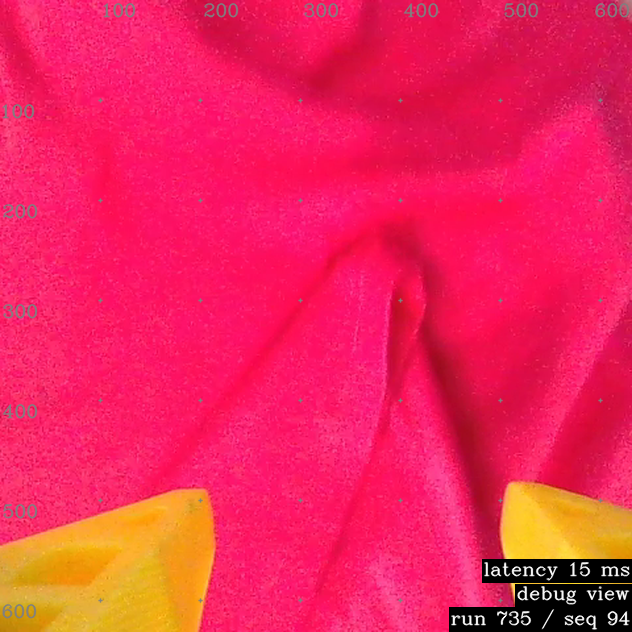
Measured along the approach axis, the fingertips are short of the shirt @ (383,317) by 0.084 meters.
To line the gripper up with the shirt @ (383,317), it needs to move 0.010 meters right.
